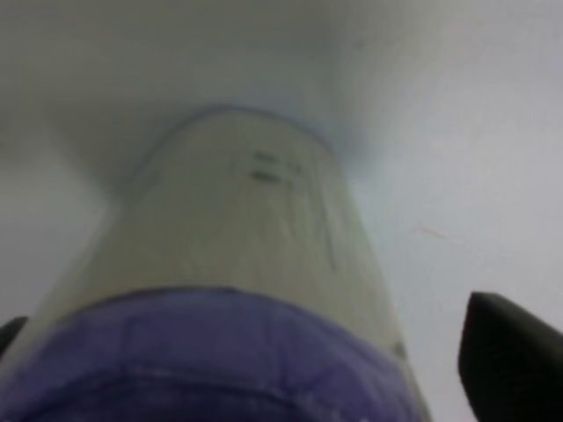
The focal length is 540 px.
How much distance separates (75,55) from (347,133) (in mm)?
78

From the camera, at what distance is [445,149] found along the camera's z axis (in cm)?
15.9

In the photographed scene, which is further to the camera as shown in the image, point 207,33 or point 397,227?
point 397,227

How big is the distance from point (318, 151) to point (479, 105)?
47 mm

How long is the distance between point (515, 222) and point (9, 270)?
0.16m

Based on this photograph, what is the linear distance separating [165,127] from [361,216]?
0.07 m

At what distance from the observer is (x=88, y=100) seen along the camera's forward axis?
0.15 m

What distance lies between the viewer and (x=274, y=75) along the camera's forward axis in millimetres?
149

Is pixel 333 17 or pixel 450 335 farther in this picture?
pixel 450 335

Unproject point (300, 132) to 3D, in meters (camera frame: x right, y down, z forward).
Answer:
(0.004, -0.026, 0.156)

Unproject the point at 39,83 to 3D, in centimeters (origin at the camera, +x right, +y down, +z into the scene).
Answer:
(-6.8, -3.8, 15.0)

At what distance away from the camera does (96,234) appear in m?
0.17

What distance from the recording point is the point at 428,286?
0.18 metres

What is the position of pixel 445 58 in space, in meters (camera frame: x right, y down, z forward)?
(0.043, -0.044, 0.148)

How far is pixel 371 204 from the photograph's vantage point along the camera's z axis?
6.53 inches

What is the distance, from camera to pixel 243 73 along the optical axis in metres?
0.15

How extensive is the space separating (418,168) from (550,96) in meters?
0.04

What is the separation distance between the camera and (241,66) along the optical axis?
148mm

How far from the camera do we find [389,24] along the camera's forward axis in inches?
5.66

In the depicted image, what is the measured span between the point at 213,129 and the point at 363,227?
0.06 metres
